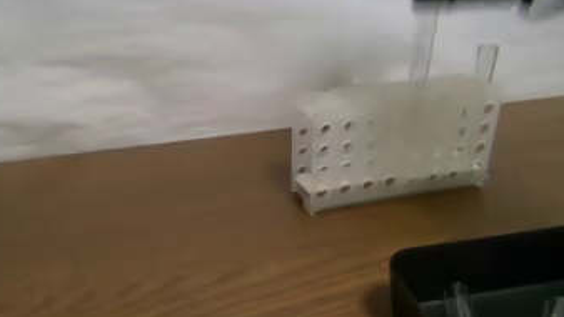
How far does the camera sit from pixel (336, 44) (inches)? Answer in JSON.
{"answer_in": 25.3}

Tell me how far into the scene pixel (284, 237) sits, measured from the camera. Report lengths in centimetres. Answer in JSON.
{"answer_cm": 45.4}

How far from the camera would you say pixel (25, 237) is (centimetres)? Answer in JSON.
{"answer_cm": 44.4}

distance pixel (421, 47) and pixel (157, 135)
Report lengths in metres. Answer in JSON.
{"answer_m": 0.327}

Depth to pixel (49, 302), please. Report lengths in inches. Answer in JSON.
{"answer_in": 14.6}

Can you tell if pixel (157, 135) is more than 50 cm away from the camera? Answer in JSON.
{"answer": true}

